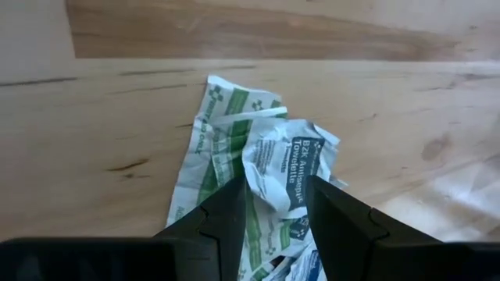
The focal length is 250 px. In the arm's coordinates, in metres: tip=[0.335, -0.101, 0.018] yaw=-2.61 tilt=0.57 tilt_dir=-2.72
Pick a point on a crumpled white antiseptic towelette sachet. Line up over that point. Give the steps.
Crumpled white antiseptic towelette sachet: at (288, 165)
Where the gripper would land: (268, 181)
Offset right in the picture ≈ 0.012 m
Offset up in the picture ≈ 0.005 m
Picture right, in the arm's axes = (cos(yaw), sin(yaw)) = (cos(-2.61), sin(-2.61)) = (-0.862, -0.507)
Picture up, in the arm's axes = (-sin(yaw), cos(yaw)) = (0.507, -0.862)
Move = offset right × picture right + offset up × picture up = 0.012 × (-0.862, -0.507) + 0.005 × (0.507, -0.862) = (-0.008, -0.010) m
New position = tip + move = (0.335, -0.101) + (-0.008, -0.010) = (0.327, -0.111) m
Length of the move = √((-0.008)² + (-0.010)²) = 0.013 m
Already lined up (within 0.02 m)? 0.013 < 0.02, so yes
